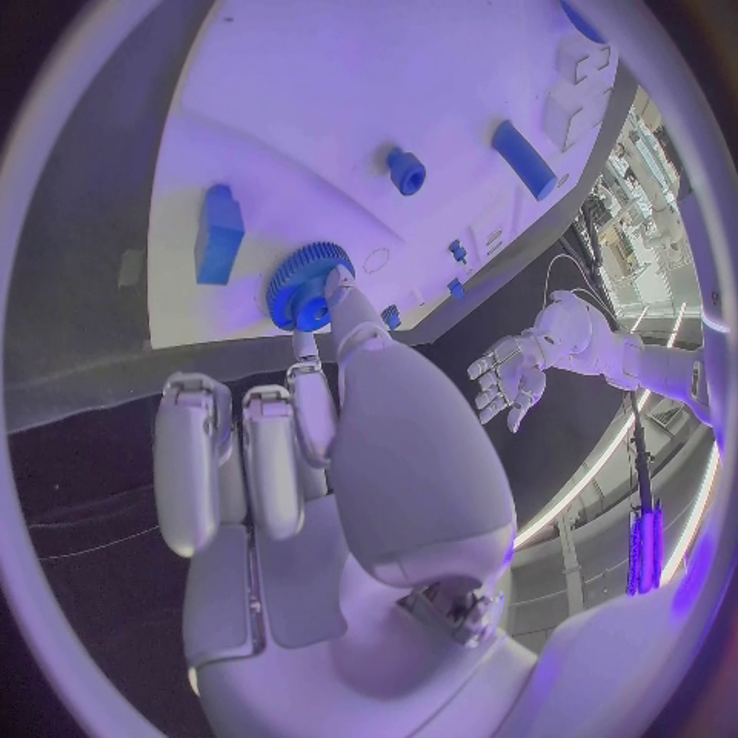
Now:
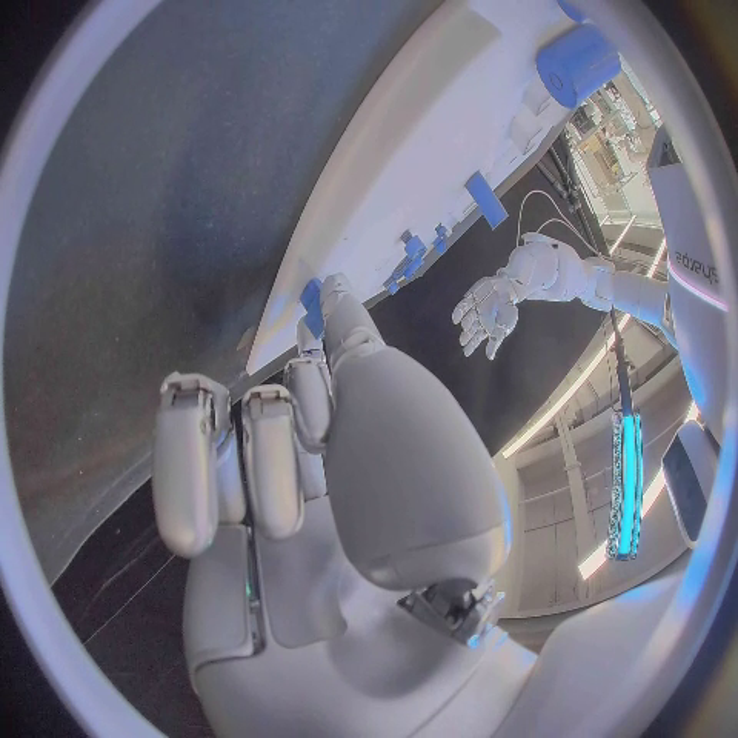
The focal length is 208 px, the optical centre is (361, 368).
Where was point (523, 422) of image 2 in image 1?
[525, 518]
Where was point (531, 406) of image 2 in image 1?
[535, 502]
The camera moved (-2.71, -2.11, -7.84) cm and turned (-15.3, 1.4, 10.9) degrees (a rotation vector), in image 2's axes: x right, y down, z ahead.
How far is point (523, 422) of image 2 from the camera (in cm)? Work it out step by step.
In image 1: (525, 518)
Lens distortion: too large to triangulate
Estimated depth ≈ 118.3 cm
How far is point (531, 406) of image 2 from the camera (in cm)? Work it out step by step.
In image 1: (535, 502)
Lens distortion: too large to triangulate
Estimated depth ≈ 114.3 cm
